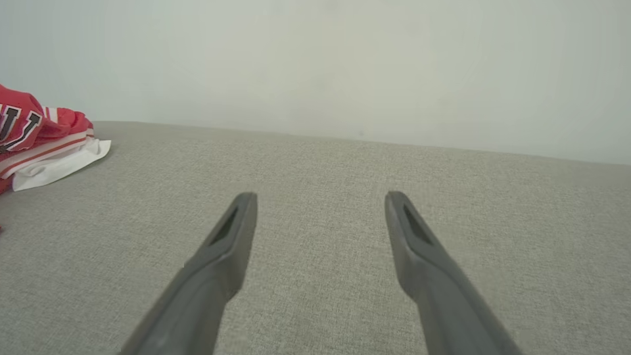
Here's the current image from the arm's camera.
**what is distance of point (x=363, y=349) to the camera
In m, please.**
Around 0.187 m.

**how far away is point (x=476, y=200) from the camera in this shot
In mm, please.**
Around 289 mm.

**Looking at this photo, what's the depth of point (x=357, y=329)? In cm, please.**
Around 19.6 cm.

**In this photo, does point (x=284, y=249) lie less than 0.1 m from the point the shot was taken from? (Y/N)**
N.

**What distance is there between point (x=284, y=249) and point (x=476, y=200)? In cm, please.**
Around 17.7 cm.

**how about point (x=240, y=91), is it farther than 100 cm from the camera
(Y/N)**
N.

